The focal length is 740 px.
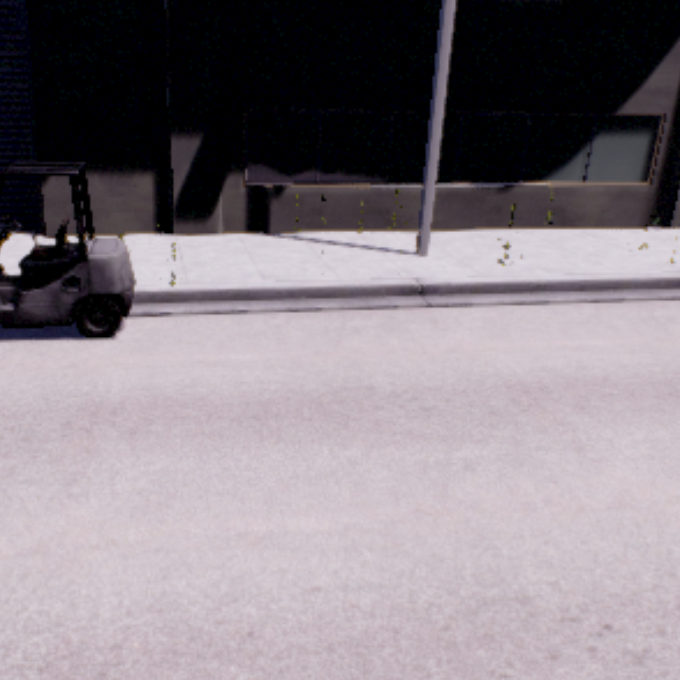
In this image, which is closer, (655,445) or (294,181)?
(655,445)

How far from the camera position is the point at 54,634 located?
4.69 metres

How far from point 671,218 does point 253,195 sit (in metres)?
9.40

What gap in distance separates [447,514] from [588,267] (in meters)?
8.67

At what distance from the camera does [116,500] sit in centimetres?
622

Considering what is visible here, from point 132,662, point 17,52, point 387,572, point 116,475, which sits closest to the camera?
point 132,662

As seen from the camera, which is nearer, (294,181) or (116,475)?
(116,475)

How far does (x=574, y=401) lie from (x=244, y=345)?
417 cm

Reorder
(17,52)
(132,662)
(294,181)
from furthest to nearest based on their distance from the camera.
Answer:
(294,181) → (17,52) → (132,662)

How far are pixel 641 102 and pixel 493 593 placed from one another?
13.9 meters

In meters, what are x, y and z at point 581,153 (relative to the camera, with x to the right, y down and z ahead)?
(5.07, -3.96, 16.70)

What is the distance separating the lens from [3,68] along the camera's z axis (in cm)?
1315

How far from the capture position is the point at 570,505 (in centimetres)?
675

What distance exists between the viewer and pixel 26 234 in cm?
1410

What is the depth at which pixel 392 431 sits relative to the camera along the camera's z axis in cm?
784

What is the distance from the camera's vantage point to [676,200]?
17.3 m

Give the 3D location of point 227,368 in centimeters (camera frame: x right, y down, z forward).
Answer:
(-144, 38, 912)

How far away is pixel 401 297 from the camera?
1218 centimetres

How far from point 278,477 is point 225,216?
9153mm

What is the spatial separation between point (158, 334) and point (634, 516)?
634 centimetres

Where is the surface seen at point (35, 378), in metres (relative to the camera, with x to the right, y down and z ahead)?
(-3.65, 0.47, 8.47)

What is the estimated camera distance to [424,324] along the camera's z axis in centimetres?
1116
